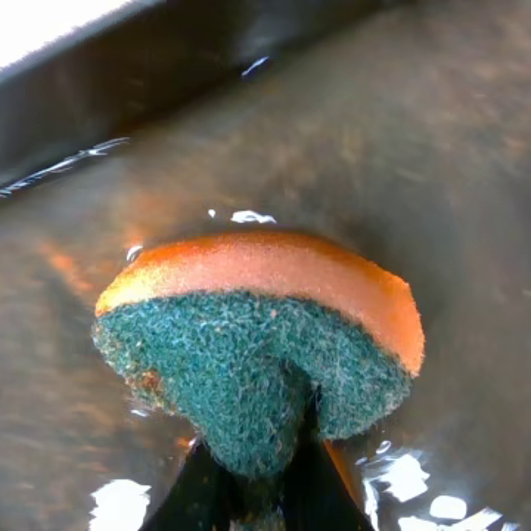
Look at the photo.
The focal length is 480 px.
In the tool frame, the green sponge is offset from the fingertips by 5 millimetres to the left, 24 millimetres up and 6 millimetres back.
